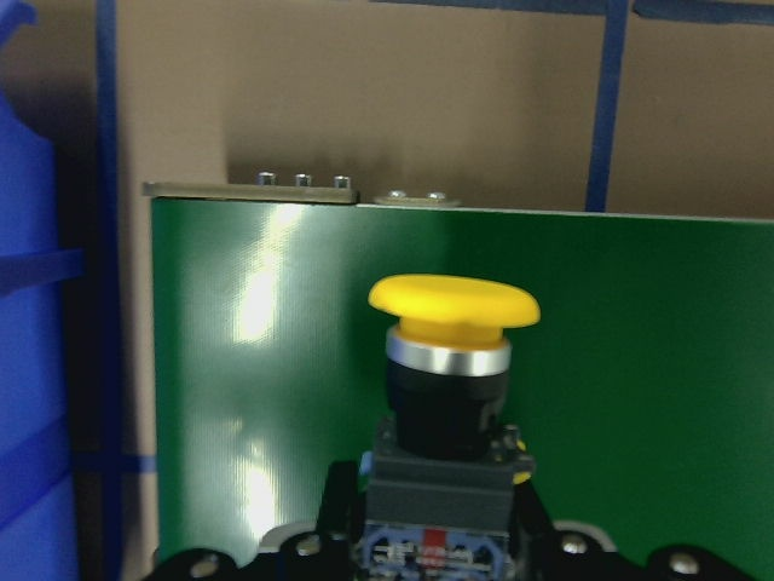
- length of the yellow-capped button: 1.6 inches
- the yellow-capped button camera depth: 4.8 inches
